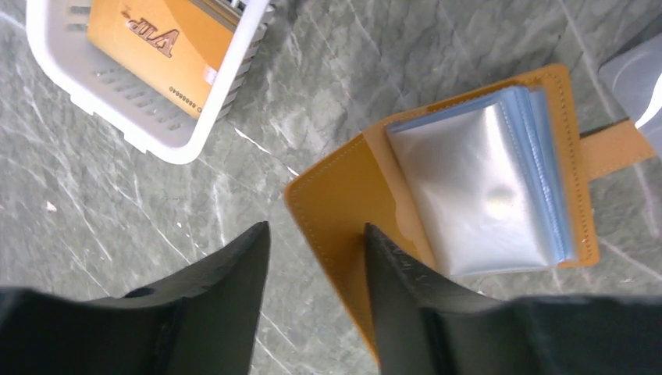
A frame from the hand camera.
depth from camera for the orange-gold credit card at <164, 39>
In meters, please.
The orange-gold credit card at <164, 39> sits about 0.175 meters away.
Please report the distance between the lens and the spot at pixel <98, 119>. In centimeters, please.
23.6 centimeters, roughly.
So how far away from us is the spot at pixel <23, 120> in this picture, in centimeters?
25.7 centimeters or so.
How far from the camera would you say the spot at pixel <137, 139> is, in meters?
About 0.179 meters from the camera.
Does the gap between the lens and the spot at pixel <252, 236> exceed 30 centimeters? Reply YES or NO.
NO.
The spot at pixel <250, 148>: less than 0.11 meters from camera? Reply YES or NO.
NO.
